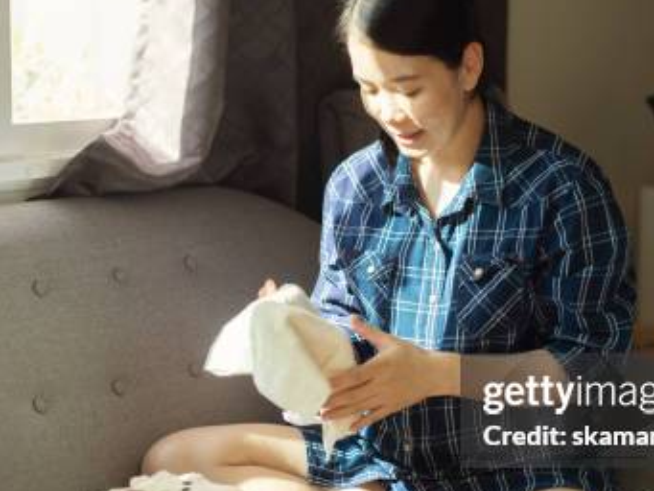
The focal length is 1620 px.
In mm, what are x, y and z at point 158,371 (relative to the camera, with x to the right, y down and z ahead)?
(-244, 182, 2337)

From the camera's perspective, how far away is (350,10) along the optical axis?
2.16m

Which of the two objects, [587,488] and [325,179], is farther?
[325,179]

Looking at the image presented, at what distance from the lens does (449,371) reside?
204 centimetres

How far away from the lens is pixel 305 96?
9.23 feet

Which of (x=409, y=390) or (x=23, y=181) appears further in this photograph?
(x=23, y=181)

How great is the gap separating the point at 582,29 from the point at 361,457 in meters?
2.04

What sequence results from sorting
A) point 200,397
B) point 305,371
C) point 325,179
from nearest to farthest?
point 305,371
point 200,397
point 325,179

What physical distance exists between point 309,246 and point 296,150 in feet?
0.59

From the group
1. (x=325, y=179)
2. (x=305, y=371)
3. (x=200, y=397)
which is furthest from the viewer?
(x=325, y=179)

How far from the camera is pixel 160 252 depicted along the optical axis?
7.92 feet

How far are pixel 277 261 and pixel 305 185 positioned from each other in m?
0.31

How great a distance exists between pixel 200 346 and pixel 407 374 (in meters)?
0.49

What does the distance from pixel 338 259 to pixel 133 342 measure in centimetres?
32

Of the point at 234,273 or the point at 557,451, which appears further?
the point at 234,273

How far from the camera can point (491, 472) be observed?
7.01ft

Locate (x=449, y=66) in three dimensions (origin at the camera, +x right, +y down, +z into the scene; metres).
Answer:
(0.16, -0.24, 2.12)

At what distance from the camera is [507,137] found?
2193mm

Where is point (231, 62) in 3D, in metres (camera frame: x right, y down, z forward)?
(-0.16, -0.31, 2.71)

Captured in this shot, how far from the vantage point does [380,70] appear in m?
2.10

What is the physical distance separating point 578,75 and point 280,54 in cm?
146

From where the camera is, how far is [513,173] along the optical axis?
2.16 meters

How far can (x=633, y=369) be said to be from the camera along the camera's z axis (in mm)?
2251
